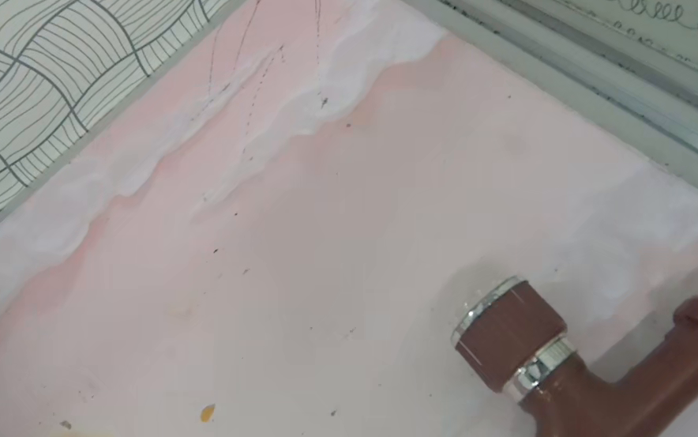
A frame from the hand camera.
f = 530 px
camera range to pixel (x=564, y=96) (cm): 27.8
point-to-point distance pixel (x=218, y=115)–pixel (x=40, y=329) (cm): 17.7
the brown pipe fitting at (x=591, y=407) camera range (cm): 18.9
